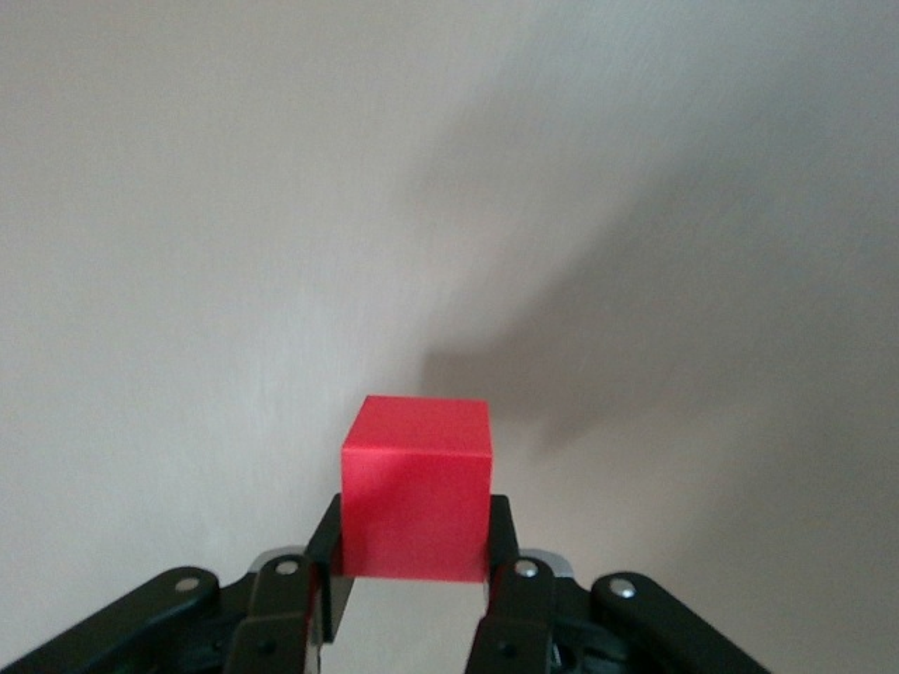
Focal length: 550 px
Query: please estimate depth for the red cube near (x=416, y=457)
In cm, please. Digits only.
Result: 12.5
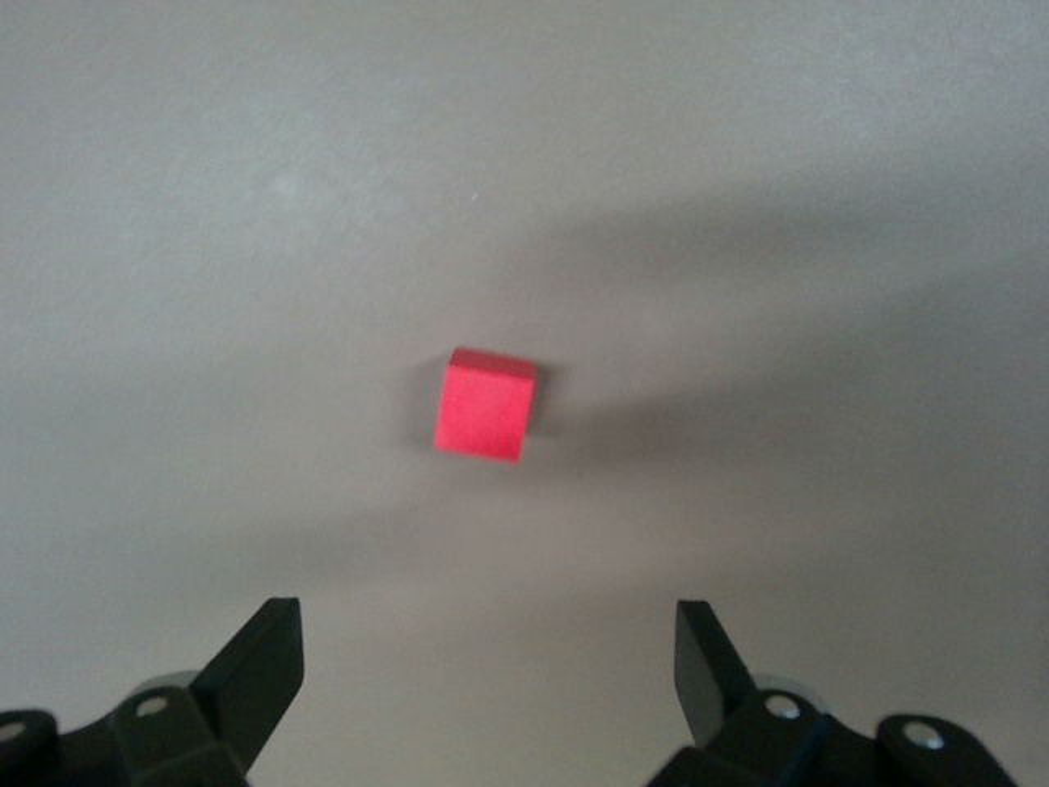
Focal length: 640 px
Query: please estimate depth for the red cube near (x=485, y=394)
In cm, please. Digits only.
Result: 26.1
